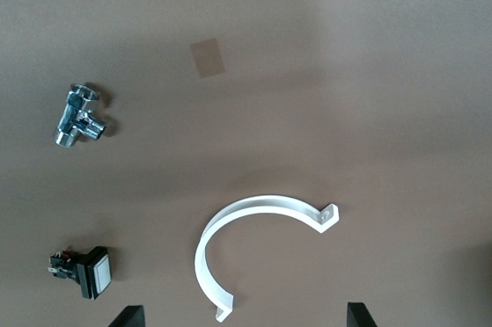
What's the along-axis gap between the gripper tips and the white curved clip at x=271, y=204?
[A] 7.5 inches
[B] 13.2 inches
[A]
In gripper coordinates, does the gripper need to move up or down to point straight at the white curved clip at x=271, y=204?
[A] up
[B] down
[A]
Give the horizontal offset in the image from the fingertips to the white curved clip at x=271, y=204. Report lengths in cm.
Right by 1.2 centimeters
